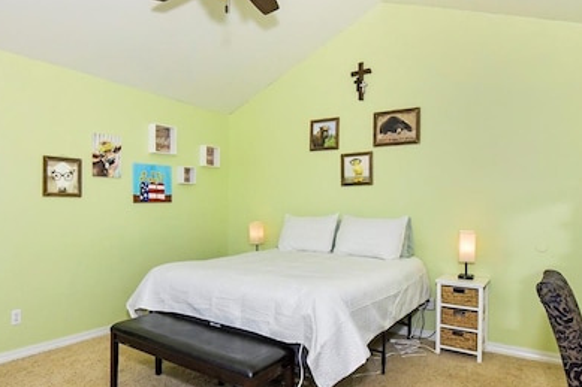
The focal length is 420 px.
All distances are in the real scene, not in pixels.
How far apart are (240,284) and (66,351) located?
183cm

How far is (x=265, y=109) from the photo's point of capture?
4.99 metres

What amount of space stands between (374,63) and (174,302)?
297 centimetres

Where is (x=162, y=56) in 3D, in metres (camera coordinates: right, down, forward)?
(-1.18, -1.24, 3.76)

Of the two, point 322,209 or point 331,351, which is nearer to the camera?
point 331,351

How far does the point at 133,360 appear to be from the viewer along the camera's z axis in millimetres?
3163

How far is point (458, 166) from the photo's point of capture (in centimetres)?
394

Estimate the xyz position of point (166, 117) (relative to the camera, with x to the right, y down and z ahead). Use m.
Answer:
(-1.34, -0.81, 4.41)

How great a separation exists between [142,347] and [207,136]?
2947 millimetres

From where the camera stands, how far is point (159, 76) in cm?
403

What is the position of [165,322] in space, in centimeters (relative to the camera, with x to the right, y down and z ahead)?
(-83, 85, 267)

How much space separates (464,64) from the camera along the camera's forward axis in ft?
12.8

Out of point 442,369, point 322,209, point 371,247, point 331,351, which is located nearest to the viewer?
point 331,351

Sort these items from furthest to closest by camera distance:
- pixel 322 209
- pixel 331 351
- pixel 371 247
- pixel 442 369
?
1. pixel 322 209
2. pixel 371 247
3. pixel 442 369
4. pixel 331 351

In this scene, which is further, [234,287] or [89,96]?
[89,96]

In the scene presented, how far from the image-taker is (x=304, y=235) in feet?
13.9

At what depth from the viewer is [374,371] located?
10.5ft

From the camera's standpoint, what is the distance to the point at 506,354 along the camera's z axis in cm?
367

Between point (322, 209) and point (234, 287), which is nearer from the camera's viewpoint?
point (234, 287)

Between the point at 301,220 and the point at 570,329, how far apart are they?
2980mm

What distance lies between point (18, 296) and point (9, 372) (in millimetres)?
587

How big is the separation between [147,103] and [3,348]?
255 cm

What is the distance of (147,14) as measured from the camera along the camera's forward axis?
324 centimetres
